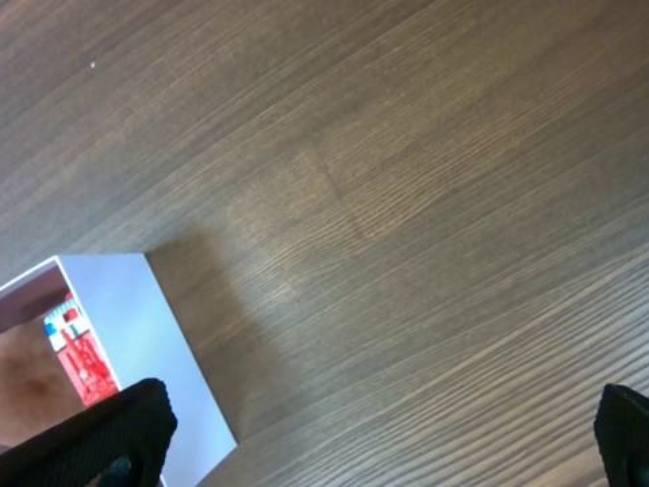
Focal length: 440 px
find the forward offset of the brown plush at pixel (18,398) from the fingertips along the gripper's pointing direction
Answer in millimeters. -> 170 mm
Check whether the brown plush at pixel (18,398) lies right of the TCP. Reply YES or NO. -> NO
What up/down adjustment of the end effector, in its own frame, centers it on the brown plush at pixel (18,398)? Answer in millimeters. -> 167 mm down
